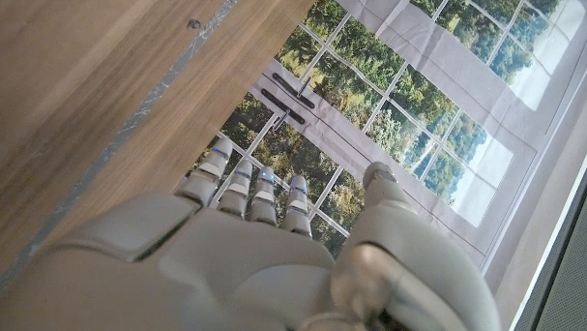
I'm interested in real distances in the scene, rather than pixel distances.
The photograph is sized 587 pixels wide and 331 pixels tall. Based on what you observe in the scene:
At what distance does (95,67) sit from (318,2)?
56.7cm

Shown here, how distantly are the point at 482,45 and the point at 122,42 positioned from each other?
0.846 m

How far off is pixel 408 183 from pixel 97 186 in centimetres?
60.6

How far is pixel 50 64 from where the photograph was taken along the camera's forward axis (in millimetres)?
137

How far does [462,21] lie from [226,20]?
27.76 inches

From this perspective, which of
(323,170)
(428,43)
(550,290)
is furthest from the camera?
(550,290)

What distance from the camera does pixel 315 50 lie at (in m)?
0.556

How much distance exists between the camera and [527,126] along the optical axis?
62.0 cm

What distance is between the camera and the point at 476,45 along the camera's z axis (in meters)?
0.617

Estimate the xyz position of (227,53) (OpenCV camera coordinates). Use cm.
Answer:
(-9.7, -15.2, 32.4)

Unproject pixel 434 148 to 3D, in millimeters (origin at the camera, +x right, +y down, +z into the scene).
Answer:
(383, -42, 574)

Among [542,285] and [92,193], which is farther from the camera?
[542,285]

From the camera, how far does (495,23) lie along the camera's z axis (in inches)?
24.94

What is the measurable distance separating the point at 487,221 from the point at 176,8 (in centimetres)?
79.4

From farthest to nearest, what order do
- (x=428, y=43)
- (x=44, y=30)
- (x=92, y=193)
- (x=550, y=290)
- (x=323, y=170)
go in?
(x=550, y=290) → (x=428, y=43) → (x=323, y=170) → (x=92, y=193) → (x=44, y=30)

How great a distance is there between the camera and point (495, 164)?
596 millimetres

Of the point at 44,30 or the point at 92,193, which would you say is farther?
the point at 92,193

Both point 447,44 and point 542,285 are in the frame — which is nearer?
point 447,44

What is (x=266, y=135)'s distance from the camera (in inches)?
20.26

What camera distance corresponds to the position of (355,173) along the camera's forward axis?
0.535 metres

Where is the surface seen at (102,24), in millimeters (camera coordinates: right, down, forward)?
(-128, -87, 149)

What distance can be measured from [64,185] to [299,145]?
397 mm

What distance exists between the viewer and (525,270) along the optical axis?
22.45 inches
